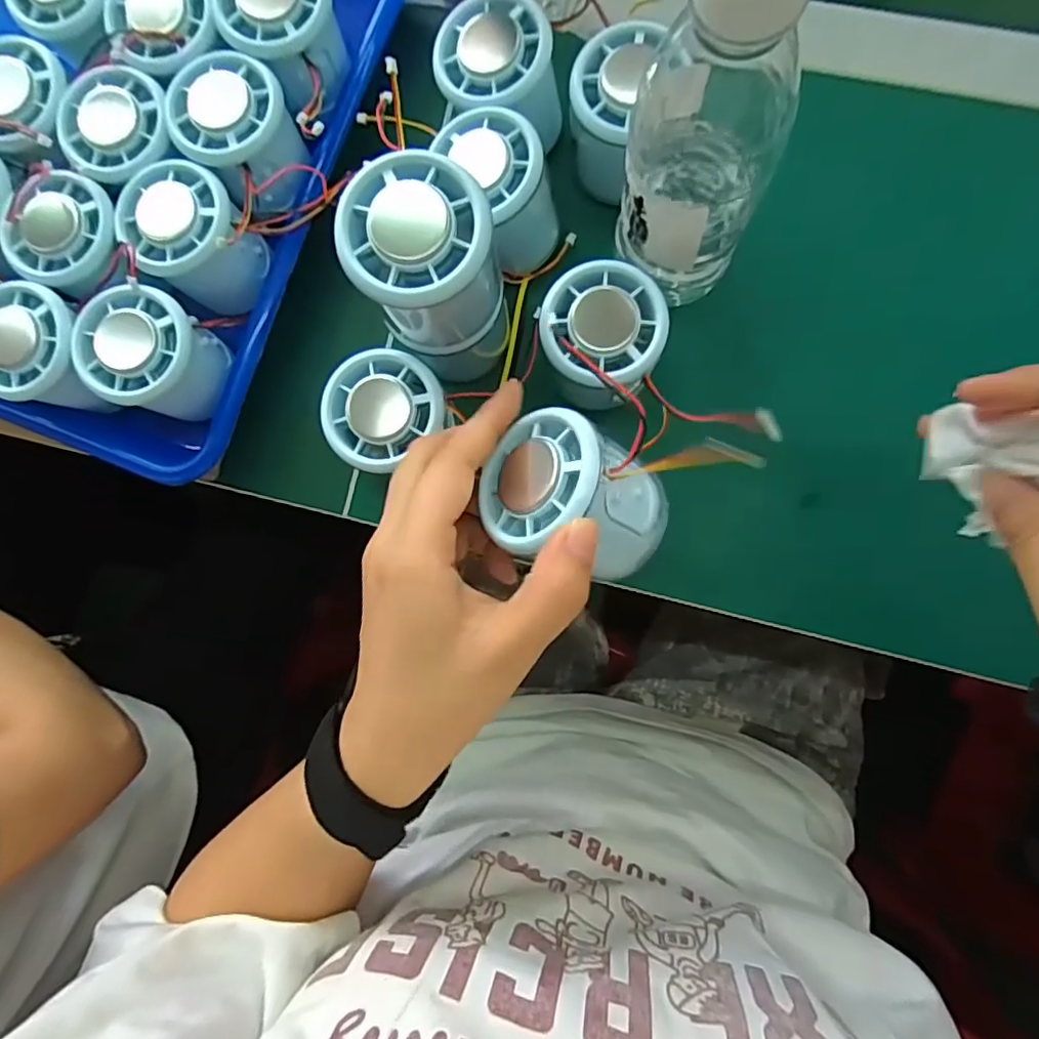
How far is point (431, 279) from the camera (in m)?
0.217
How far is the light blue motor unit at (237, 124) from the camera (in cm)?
30.3
